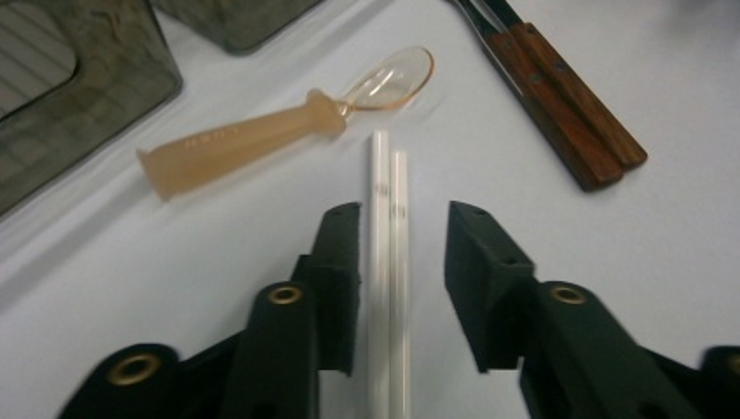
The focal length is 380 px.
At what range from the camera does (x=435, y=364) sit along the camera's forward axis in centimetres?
12.9

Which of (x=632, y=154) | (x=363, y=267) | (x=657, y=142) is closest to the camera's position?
(x=363, y=267)

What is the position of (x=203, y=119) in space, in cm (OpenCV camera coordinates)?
(-7.5, -4.1, 17.1)

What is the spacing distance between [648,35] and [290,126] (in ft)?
0.745

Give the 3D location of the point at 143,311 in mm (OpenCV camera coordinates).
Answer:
(-78, 35, 130)

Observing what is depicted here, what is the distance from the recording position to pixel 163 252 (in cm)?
14.0

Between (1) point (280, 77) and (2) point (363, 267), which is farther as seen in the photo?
(1) point (280, 77)

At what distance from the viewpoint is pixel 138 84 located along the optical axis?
0.504 ft

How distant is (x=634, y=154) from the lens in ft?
0.541

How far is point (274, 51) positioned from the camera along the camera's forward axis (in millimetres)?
196

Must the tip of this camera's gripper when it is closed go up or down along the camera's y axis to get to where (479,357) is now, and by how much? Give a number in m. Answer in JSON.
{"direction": "down", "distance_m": 0.023}

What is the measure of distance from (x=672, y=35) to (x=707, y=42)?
21 millimetres

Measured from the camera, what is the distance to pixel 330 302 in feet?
0.238

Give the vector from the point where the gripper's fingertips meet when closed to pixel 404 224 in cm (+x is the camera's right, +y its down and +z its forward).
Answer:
(0.4, -0.1, 3.9)

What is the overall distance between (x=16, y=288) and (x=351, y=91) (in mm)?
152

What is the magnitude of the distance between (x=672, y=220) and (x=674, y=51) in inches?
4.91

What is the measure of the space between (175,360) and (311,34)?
0.189 m

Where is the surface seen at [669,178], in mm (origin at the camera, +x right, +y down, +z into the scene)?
(141, -14, 176)

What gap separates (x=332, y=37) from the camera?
20.5 cm

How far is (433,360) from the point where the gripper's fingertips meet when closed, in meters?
0.049

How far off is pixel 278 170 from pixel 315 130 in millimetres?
24

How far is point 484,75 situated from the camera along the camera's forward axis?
19.9cm

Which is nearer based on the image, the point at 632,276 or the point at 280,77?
the point at 632,276

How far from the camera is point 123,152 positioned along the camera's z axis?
0.520 feet

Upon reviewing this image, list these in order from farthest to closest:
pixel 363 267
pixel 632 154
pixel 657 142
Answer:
pixel 657 142 > pixel 632 154 > pixel 363 267

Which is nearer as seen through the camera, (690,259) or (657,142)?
(690,259)

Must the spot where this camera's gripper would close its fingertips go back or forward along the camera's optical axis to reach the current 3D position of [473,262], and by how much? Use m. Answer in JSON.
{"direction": "back", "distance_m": 0.034}
